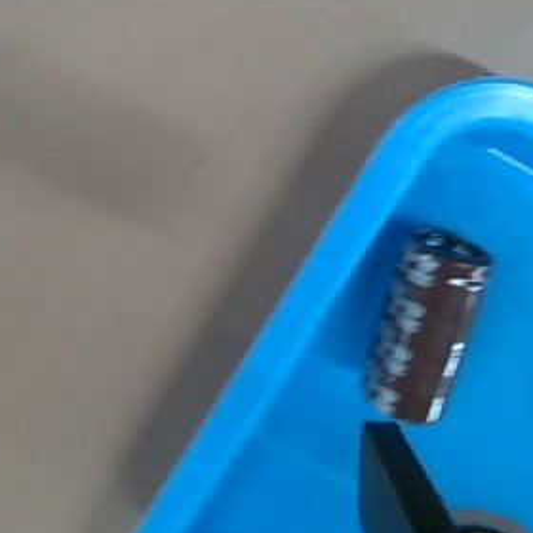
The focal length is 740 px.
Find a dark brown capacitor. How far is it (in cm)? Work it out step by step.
Pixel: (425, 326)
Edges: (385, 314), (465, 341)
Size in pixels = √((465 − 385)² + (341 − 314)²) = 84 px
Physical size ≈ 2.6 cm
Depth = focal length × physical size ÷ size in pixels = 740 × 2.6 ÷ 84 = 22.9 cm
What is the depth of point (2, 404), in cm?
29.9
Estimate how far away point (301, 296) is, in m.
0.24
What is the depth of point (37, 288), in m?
0.28
